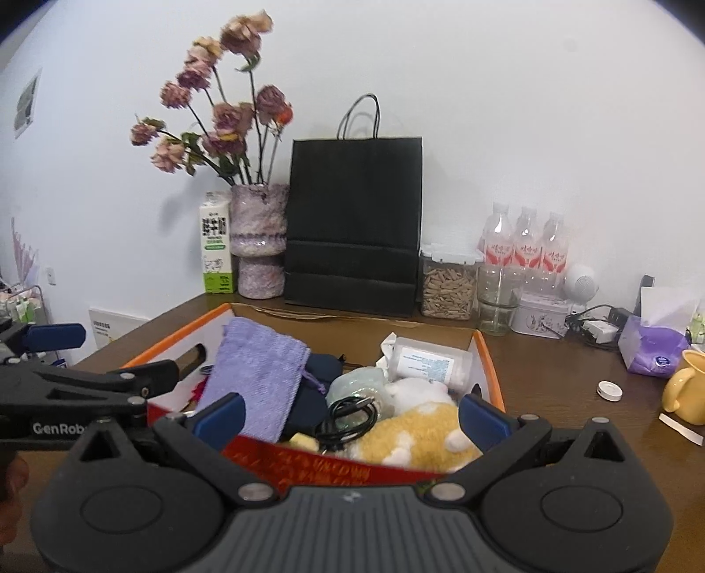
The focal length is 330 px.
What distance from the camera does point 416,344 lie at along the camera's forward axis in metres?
0.34

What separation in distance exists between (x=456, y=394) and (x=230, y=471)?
29.9cm

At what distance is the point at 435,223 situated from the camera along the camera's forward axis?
2.126ft

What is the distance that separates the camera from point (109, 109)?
71.9cm

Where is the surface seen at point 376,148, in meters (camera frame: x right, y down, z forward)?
(0.041, -0.300, 0.525)

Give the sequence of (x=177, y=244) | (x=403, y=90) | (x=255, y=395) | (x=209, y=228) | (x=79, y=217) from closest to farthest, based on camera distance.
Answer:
(x=255, y=395) → (x=403, y=90) → (x=209, y=228) → (x=177, y=244) → (x=79, y=217)

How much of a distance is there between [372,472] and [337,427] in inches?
3.24

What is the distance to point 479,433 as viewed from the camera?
0.369 ft

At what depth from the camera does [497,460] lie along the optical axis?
2.58 inches

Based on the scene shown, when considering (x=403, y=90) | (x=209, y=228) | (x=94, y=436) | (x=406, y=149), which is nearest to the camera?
(x=94, y=436)

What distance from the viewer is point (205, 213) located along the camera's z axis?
0.65 metres

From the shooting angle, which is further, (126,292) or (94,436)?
(126,292)

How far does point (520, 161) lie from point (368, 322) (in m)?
0.49

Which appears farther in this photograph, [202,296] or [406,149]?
[202,296]

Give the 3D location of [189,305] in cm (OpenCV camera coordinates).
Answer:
(-35.1, -2.8, 64.2)

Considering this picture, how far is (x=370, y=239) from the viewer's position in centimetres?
58.0

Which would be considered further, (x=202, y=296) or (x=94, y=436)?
(x=202, y=296)

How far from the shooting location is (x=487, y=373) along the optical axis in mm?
281

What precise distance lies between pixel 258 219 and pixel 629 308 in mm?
870

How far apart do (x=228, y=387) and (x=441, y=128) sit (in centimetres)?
61.4

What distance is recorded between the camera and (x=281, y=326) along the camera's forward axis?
1.406 ft

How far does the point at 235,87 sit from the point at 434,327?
74.6 centimetres

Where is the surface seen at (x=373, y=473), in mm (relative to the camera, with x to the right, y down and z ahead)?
(12, 93, 182)
